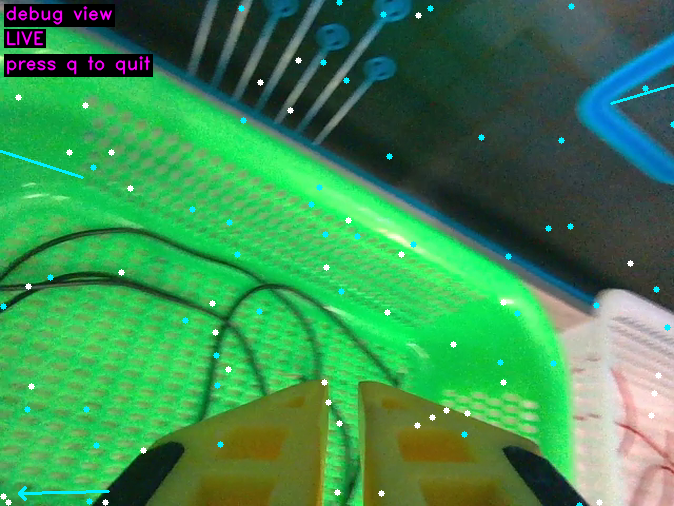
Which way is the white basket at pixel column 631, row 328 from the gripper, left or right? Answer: Right
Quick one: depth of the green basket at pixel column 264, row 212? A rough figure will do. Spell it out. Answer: Two hundred twenty-eight millimetres
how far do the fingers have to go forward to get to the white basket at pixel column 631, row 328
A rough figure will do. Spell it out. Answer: Two hundred ten millimetres
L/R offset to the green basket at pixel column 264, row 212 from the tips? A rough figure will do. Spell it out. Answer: Left: forty-five millimetres
